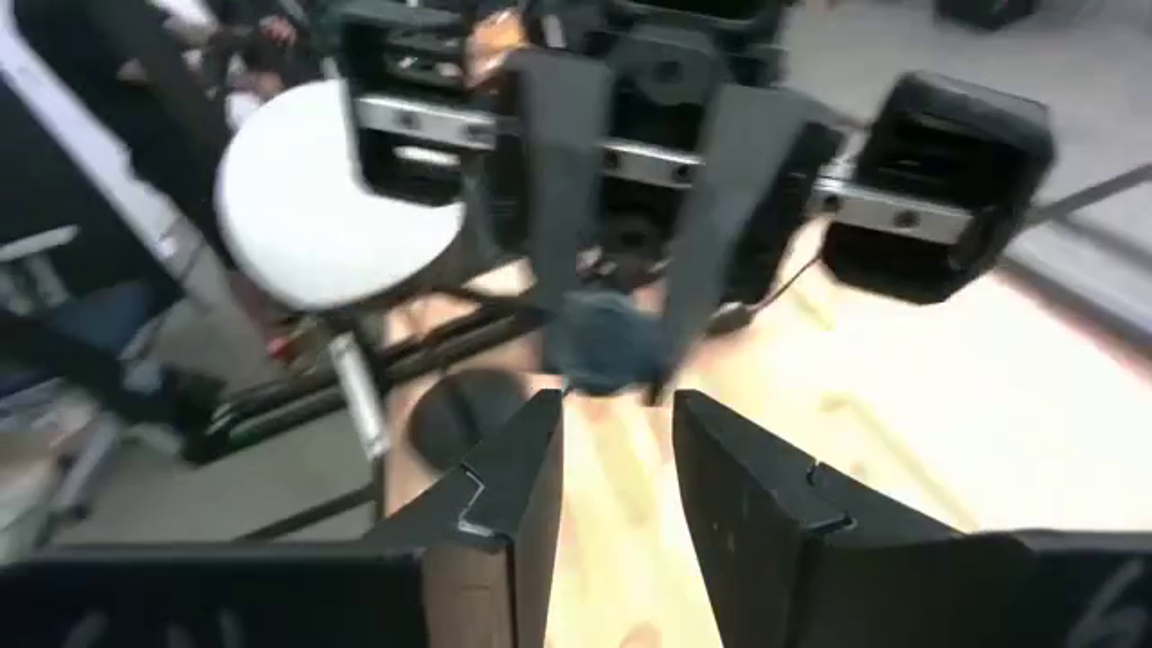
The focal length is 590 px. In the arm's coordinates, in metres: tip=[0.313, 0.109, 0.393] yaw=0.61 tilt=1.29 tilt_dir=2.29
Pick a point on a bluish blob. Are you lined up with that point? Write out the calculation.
Bluish blob: at (603, 342)
Going straight down, the gripper lands at: (629, 419)
Offset right in the image: about 0.001 m
Offset up in the image: about 0.004 m
Image right, in the arm's axes = (cos(yaw), sin(yaw)) = (cos(0.61), sin(0.61)) = (0.820, 0.573)
Image up, in the arm's axes = (-sin(yaw), cos(yaw)) = (-0.573, 0.820)
Move = offset right * image right + offset up * image up = 0.001 * (0.820, 0.573) + 0.004 * (-0.573, 0.820) = (-0.001, 0.004) m
Goal = tip + move = (0.313, 0.109) + (-0.001, 0.004) = (0.312, 0.113) m
Distance to move = sqrt((-0.001)^2 + 0.004^2) = 0.004 m
Lined up (within 0.02 m)? 0.004 < 0.02, so yes
